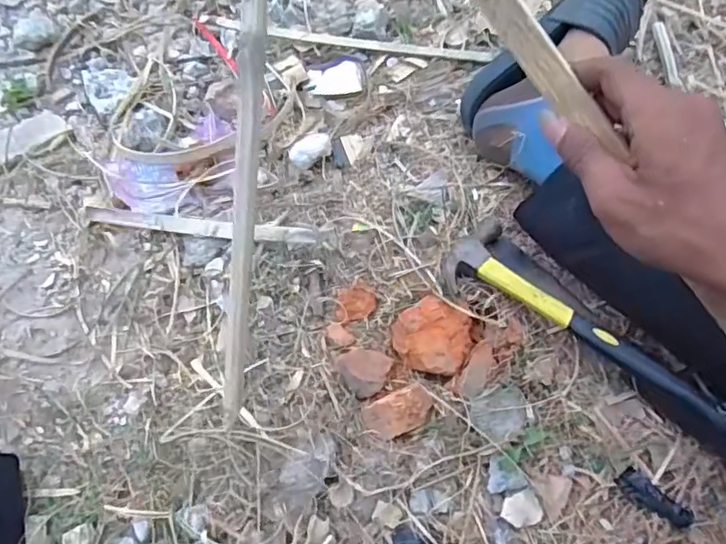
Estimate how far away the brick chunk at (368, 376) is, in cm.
51.7
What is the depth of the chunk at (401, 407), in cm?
49.5
